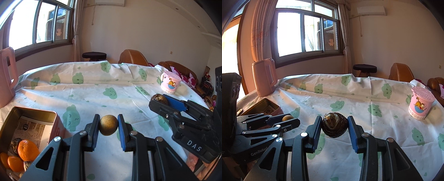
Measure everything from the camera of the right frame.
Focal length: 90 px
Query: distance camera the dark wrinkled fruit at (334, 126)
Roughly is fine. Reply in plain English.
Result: Looks like 10 cm.
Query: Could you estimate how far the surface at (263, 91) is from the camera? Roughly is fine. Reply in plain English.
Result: I'd estimate 38 cm.
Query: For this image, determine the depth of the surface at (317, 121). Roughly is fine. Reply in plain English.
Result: 10 cm.
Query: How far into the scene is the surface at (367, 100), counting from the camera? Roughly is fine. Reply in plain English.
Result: I'd say 30 cm.
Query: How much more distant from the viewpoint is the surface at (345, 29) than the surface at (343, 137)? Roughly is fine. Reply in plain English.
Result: That's about 152 cm.
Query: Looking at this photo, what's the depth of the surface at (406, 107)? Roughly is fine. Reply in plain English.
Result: Close to 23 cm.
